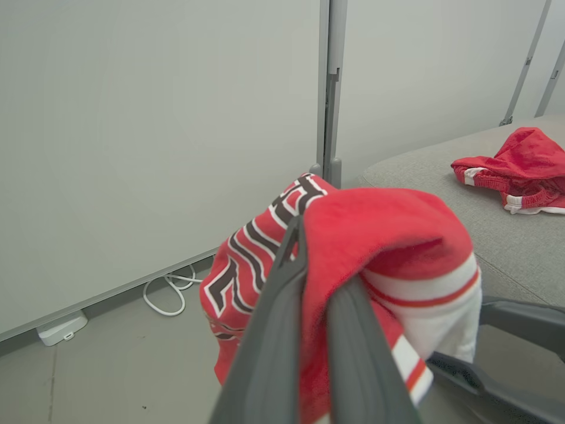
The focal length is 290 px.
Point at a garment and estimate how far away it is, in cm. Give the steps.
Pixel: (538, 178)
Opposite edges: (503, 203), (553, 141)
Size in pixels = √((553 - 503)² + (203 - 141)²) = 80 px
True size ≈ 12.2 cm
Distance = focal length × true size / size in pixels = 290 × 12.2 / 80 = 44.2 cm
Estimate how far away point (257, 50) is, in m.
0.616
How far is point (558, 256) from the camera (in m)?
0.381
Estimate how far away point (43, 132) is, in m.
0.469
